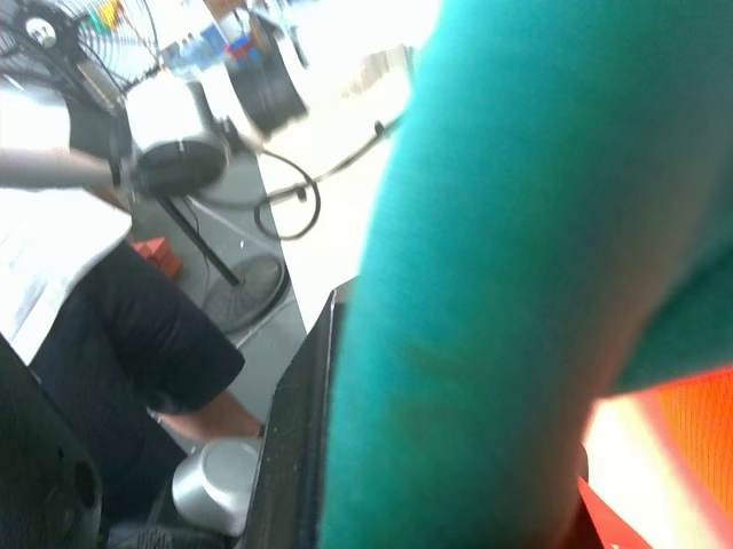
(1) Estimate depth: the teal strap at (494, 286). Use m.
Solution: 0.063 metres
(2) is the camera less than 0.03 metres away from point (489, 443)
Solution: no
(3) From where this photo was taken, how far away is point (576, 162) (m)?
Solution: 0.060 metres
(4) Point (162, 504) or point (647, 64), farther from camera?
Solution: point (162, 504)
